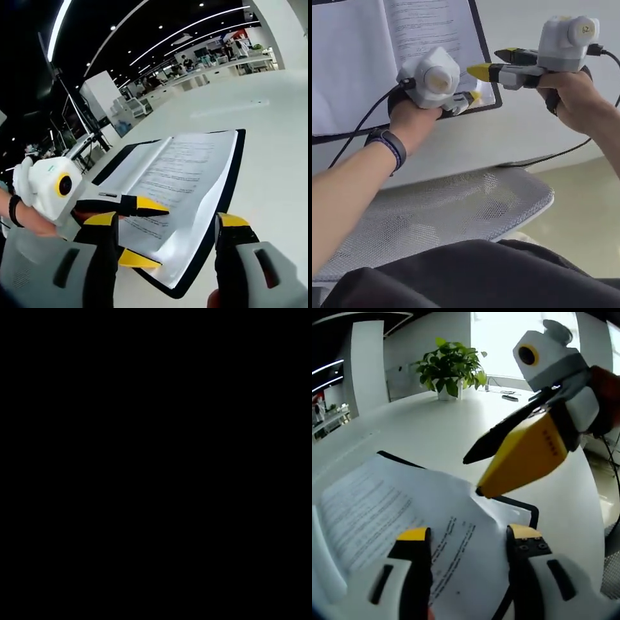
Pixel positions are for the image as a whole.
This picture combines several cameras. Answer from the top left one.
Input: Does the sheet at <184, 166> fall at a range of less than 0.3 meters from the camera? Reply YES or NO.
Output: YES
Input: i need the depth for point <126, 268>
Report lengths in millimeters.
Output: 133 millimeters from the camera.
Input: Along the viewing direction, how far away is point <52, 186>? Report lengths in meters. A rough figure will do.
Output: Approximately 0.11 meters.
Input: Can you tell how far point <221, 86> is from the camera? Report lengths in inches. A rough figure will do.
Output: Its depth is about 25 inches.
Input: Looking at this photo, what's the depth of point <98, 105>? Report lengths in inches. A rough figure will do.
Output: That's 157 inches.
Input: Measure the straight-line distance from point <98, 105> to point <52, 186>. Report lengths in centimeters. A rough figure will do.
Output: Looks like 455 centimeters.
